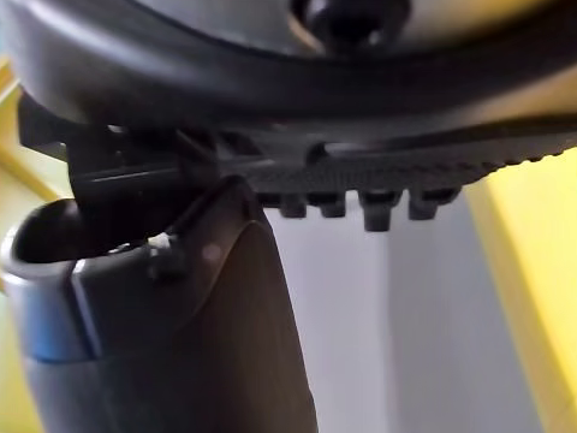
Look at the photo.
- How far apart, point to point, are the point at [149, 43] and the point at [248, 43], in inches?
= 0.6
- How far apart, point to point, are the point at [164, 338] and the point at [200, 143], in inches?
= 1.4
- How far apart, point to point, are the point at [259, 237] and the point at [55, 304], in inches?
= 1.5
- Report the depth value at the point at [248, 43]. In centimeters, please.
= 5.6
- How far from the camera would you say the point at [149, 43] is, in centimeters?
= 5.6
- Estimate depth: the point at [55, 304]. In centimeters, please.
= 5.6
